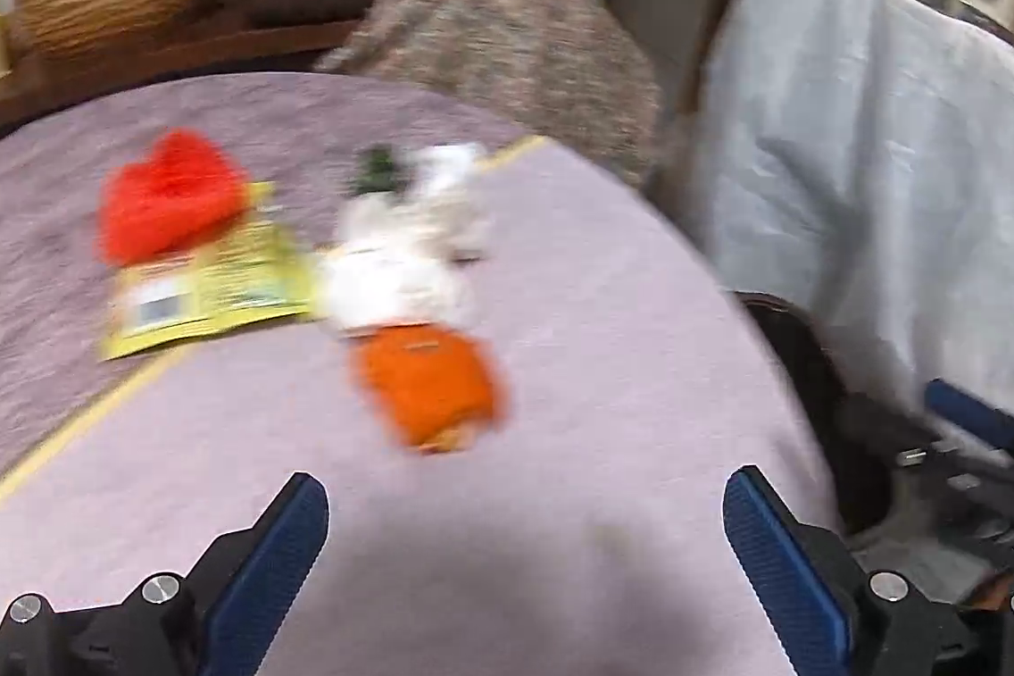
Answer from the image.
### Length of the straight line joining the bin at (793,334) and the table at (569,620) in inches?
It comes to 19.4 in.

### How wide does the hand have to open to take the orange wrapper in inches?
1.9 in

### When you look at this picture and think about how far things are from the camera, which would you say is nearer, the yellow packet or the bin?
Closer: the yellow packet

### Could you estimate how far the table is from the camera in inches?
6.6 in, roughly.

